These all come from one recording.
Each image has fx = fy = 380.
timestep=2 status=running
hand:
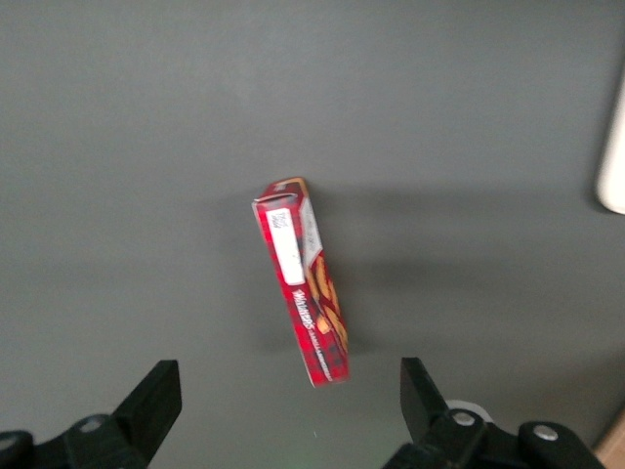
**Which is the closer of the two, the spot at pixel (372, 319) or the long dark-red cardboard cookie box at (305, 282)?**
long dark-red cardboard cookie box at (305, 282)

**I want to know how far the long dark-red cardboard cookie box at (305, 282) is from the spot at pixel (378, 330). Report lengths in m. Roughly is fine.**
0.18

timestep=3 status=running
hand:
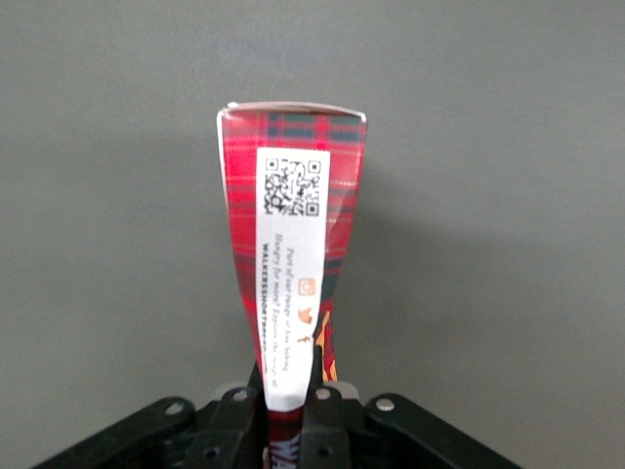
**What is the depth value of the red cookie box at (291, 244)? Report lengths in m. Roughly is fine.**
0.11

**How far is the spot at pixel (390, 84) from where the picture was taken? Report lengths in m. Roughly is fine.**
0.24

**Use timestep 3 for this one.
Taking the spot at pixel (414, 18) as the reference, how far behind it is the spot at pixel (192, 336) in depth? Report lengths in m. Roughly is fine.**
0.06

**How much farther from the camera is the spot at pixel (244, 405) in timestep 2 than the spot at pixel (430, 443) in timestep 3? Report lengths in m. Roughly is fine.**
0.46

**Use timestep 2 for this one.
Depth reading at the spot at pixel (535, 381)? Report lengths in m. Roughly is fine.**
0.52

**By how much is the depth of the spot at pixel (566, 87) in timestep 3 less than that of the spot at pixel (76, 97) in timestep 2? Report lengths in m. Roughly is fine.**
0.19

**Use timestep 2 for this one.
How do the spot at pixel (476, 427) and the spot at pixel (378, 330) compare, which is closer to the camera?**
spot at pixel (476, 427)

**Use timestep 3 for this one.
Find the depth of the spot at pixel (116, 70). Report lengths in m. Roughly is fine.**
0.23

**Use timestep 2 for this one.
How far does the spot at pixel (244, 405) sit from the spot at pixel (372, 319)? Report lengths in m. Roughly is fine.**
0.23

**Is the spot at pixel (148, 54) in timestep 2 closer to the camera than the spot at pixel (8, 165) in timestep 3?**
No.

